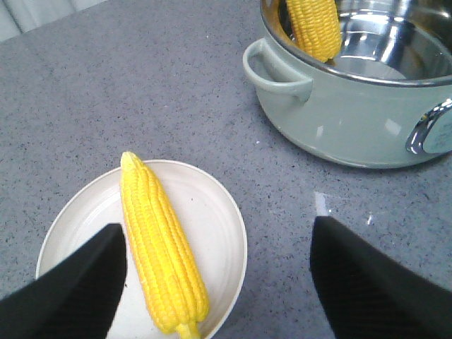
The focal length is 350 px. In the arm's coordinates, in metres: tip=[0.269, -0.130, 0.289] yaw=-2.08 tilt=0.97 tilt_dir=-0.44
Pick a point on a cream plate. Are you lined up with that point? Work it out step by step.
Cream plate: at (207, 211)
Going straight down, the gripper lands at: (241, 329)
Offset right in the image ~ -0.030 m
Offset up in the image ~ 0.108 m
Image right, in the arm's axes = (cos(yaw), sin(yaw)) = (cos(-2.08), sin(-2.08)) = (-0.487, -0.873)
Image up, in the arm's axes = (-sin(yaw), cos(yaw)) = (0.873, -0.487)
Move = offset right * image right + offset up * image up = -0.030 * (-0.487, -0.873) + 0.108 * (0.873, -0.487) = (0.109, -0.026) m
Target = tip + move = (0.269, -0.130) + (0.109, -0.026) = (0.378, -0.156) m
Distance to move = sqrt(0.109**2 + (-0.026)**2) = 0.112 m
Lined up (within 0.02 m)? 0.112 >= 0.02, so no
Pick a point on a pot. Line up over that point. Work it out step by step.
Pot: at (371, 107)
Going straight down, the gripper lands at: (241, 329)
Offset right in the image ~ 0.116 m
Offset up in the image ~ 0.151 m
Image right, in the arm's axes = (cos(yaw), sin(yaw)) = (cos(-2.08), sin(-2.08)) = (-0.487, -0.873)
Image up, in the arm's axes = (-sin(yaw), cos(yaw)) = (0.873, -0.487)
Move = offset right * image right + offset up * image up = 0.116 * (-0.487, -0.873) + 0.151 * (0.873, -0.487) = (0.075, -0.175) m
Target = tip + move = (0.269, -0.130) + (0.075, -0.175) = (0.344, -0.305) m
Distance to move = sqrt(0.075**2 + (-0.175)**2) = 0.190 m
Lined up before the move (within 0.02 m)? 0.190 >= 0.02, so no
